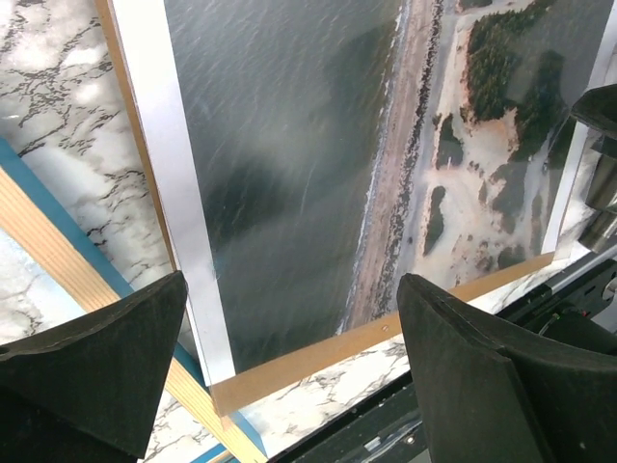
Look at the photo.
The blue strip @ column 22, row 176 lies roughly 11.0 cm from the fingertips.
